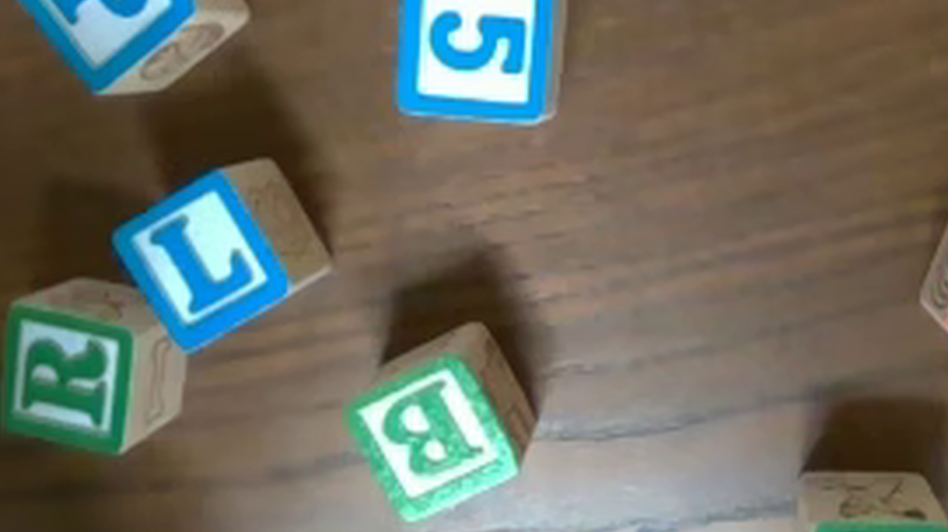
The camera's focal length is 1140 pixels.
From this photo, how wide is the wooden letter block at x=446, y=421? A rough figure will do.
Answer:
4 centimetres
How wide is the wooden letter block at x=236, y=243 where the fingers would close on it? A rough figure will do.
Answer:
4 centimetres
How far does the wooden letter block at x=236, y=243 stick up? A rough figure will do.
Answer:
3 centimetres
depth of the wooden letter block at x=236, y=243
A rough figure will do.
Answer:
24 centimetres
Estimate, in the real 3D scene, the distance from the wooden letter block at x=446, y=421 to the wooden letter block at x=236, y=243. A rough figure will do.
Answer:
6 centimetres
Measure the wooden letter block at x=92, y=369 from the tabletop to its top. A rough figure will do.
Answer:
3 centimetres
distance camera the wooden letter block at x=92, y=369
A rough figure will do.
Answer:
25 centimetres
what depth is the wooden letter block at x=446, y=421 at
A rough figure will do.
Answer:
25 centimetres
